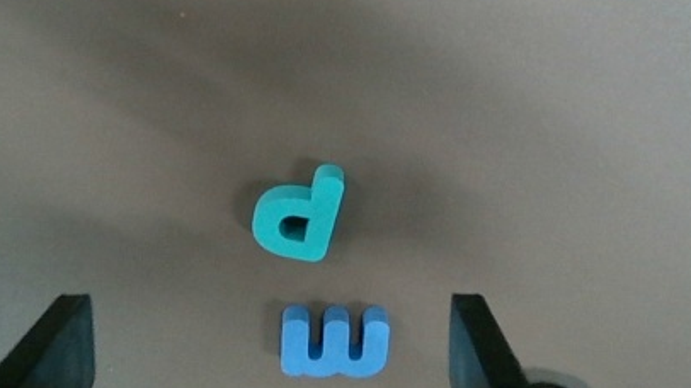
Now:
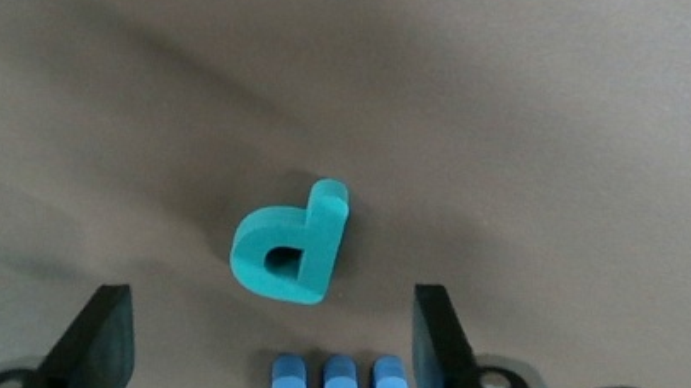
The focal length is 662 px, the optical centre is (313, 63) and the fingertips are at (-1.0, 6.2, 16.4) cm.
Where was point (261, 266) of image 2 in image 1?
[275, 230]
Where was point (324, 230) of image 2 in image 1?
[325, 204]
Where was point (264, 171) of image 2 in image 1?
[278, 156]
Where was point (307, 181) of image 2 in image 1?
[312, 164]
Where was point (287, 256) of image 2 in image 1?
[296, 223]
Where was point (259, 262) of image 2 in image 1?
[274, 228]
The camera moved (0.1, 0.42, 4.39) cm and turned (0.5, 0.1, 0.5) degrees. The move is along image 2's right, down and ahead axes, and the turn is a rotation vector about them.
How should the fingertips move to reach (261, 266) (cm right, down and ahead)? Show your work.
Same point in image 1: (275, 230)
Lens distortion: small
Without the rotation = (275, 230) rotated by (-0.5, -0.1, -0.5) degrees = (275, 237)
Parallax in y = 237 − 266 = -29 px
Pixels from centre = 237 − 63 = 174 px
Depth = (focal length × move down − pixels from centre × move ahead) / parallax = (662 × 0.42 − 174 × 4.39) / (-29) = (278.04 − 763.86) / (-29) = -485.82 / (-29) = 16.8 cm
Right of the camera = (x − centre x) × depth / focal length = (261 − 313) × 16.8 / 662 = -1.3 cm
Down from the camera = (y − centre y) × depth / focal length = (266 − 63) × 16.8 / 662 = 5.2 cm
Offset = (right, down, depth) − fingertips = (-1.3, 5.2, 16.8) − (-1.0, 6.2, 16.4) = (-0.3, -1.0, 0.4) cm
If I closed now, would that point be between the fingertips? maybe
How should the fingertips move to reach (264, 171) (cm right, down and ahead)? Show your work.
Same point in image 1: (278, 156)
Lens distortion: small
Without the rotation = (278, 156) rotated by (-0.5, -0.1, -0.5) degrees = (278, 162)
Parallax in x = 278 − 264 = 14 px
Pixels from centre = 278 − 313 = -35 px
Depth = (focal length × move right − pixels from centre × move ahead) / parallax = (662 × 0.1 − (-35) × 4.39) / 14 = (66.2 − (-153.65)) / 14 = 219.85 / 14 = 15.7 cm
Right of the camera = (x − centre x) × depth / focal length = (264 − 313) × 15.7 / 662 = -1.2 cm
Down from the camera = (y − centre y) × depth / focal length = (171 − 63) × 15.7 / 662 = 2.6 cm
Offset = (right, down, depth) − fingertips = (-1.2, 2.6, 15.7) − (-1.0, 6.2, 16.4) = (-0.2, -3.6, -0.7) cm
If I closed now, would that point be between the fingertips? no
